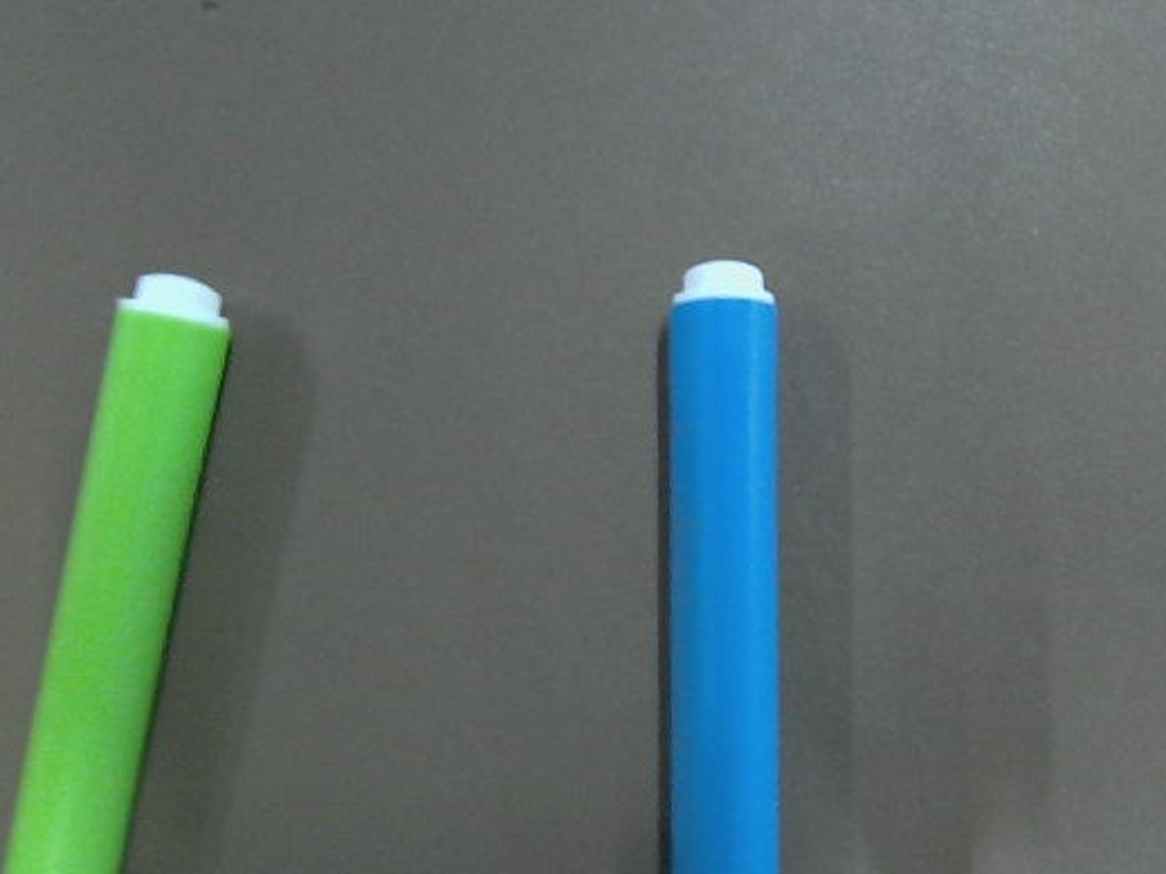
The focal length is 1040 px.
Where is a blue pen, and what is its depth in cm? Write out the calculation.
Position in the image: (726, 315)
Opposite edges: (672, 603), (776, 603)
Size in the image = 776 − 672 = 104 px
Physical size ≈ 1.5 cm
Distance = focal length × physical size ÷ size in the image = 1040 × 1.5 ÷ 104 = 15.0 cm
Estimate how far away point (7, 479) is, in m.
0.161
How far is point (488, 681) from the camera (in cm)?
15.9
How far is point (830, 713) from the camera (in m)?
0.158
